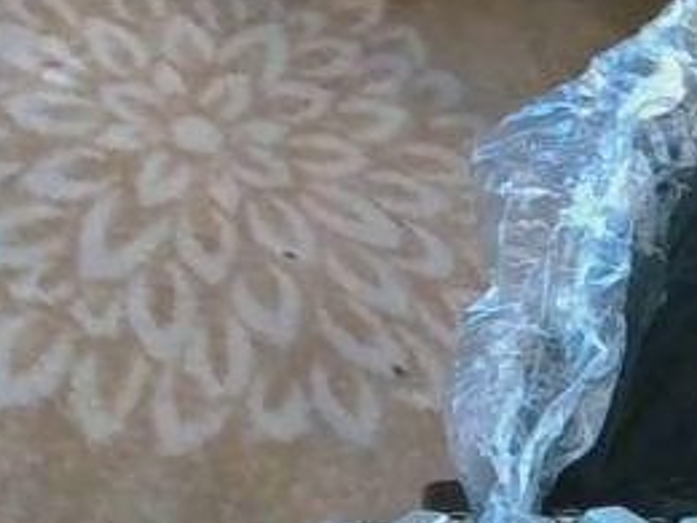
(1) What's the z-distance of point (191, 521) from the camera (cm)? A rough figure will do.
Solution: ~51 cm
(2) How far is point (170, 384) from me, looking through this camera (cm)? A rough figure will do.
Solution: ~55 cm
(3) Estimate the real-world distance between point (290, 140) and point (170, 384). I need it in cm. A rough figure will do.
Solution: ~20 cm
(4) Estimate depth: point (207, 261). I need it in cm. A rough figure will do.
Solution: ~60 cm
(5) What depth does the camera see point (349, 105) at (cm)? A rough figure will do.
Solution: ~72 cm
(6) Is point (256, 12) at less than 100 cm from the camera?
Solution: yep
